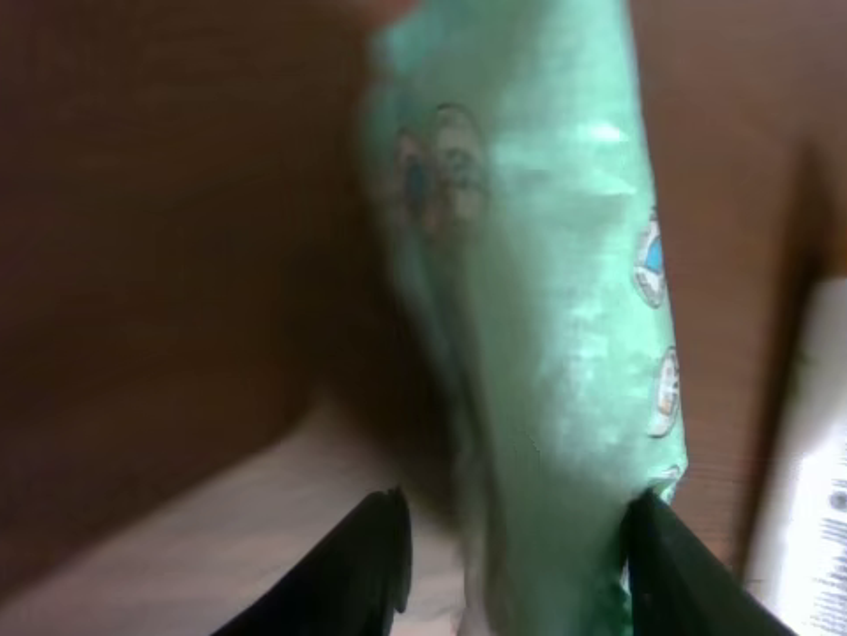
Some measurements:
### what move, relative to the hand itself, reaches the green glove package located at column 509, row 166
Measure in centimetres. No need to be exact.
0 to the right, 6 up, 1 forward

